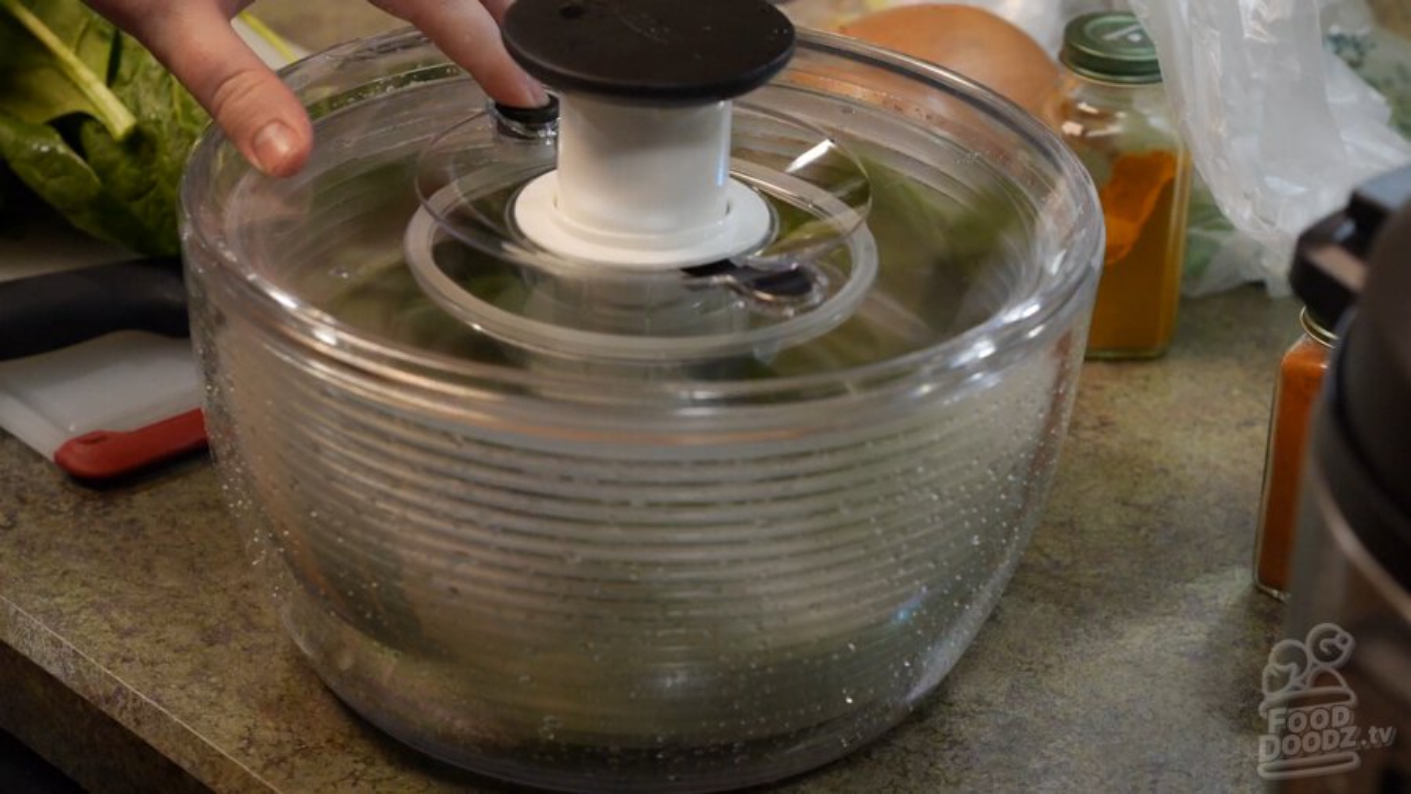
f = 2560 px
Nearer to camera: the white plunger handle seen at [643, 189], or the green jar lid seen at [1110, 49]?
Going with the white plunger handle.

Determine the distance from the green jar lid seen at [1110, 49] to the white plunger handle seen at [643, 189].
25.9 cm or so.

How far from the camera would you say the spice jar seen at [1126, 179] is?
Looks like 90.0 cm.

